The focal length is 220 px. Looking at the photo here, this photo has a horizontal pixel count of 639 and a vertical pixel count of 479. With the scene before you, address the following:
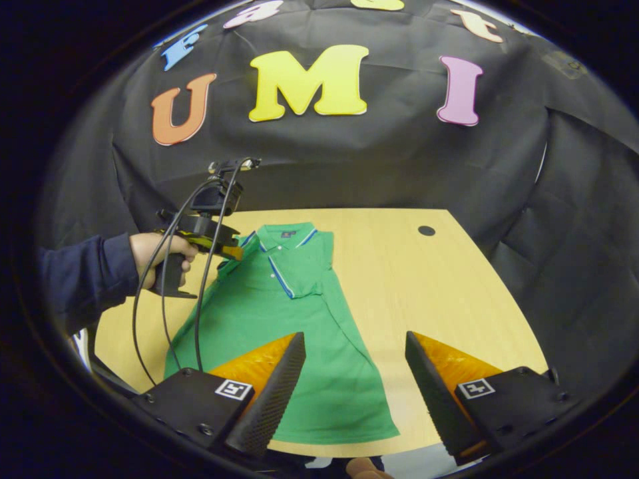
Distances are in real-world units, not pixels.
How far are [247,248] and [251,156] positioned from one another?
0.340 m

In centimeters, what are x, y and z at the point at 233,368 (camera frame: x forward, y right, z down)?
(8.9, -5.1, 7.8)

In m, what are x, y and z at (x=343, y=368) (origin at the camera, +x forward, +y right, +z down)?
(0.280, 0.030, 0.233)

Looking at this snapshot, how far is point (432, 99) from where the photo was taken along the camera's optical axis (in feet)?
1.456

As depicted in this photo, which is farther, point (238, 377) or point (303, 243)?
point (303, 243)

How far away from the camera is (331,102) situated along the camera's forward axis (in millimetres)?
503

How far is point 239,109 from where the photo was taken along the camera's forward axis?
1.713ft

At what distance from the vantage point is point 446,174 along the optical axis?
2.001 ft

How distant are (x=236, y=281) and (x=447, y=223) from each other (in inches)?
26.31

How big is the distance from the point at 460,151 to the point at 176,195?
107.0 cm

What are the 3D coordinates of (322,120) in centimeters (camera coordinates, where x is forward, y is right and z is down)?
(54.1, -0.7, -40.0)

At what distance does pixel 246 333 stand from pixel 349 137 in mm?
626

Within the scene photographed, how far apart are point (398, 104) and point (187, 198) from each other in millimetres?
831

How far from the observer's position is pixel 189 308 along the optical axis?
1.285 feet

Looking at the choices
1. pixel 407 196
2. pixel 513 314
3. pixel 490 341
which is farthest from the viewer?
pixel 407 196

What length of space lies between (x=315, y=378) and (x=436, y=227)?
594 millimetres

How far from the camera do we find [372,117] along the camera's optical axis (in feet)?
1.703

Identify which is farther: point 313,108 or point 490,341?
point 313,108

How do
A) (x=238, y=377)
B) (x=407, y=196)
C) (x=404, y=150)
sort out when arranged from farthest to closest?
(x=407, y=196) → (x=404, y=150) → (x=238, y=377)

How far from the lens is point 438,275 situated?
0.437 meters

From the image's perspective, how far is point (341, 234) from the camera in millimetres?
607

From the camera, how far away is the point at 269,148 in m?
0.604

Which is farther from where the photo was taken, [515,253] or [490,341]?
[515,253]
